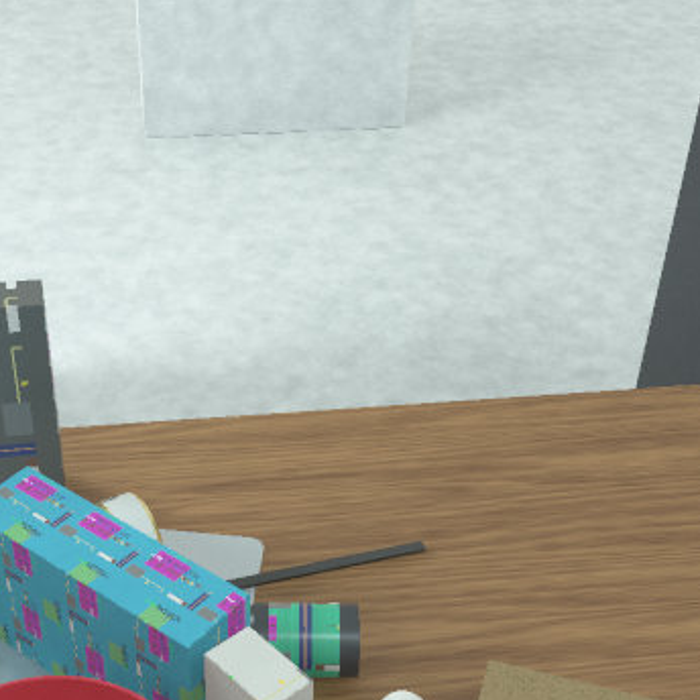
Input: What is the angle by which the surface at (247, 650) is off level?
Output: 0°
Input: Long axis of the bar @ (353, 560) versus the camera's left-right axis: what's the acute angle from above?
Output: 19°
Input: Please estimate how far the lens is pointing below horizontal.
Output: 34°
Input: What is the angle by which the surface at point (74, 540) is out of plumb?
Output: 90°
